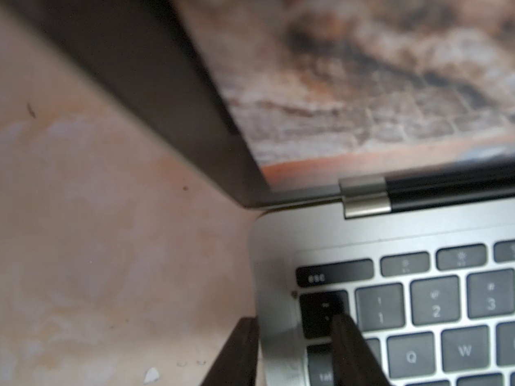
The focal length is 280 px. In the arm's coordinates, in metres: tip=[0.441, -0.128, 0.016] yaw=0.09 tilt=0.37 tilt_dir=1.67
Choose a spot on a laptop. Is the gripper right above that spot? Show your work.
Laptop: pixel (485, 193)
Where the gripper would land: (291, 333)
Error right in the image: about 0.059 m
Error up in the image: about 0.046 m
Image right, in the arm's axes = (cos(yaw), sin(yaw)) = (cos(0.09), sin(0.09)) = (0.996, 0.090)
Image up, in the arm's axes = (-sin(yaw), cos(yaw)) = (-0.090, 0.996)
Move = error right * image right + error up * image up = 0.059 * (0.996, 0.090) + 0.046 * (-0.090, 0.996) = (0.055, 0.051) m
New position = tip + move = (0.441, -0.128) + (0.055, 0.051) = (0.496, -0.077) m
Length of the move = sqrt(0.055^2 + 0.051^2) = 0.075 m
Lined up (within 0.02 m)? 0.075 >= 0.02, so no
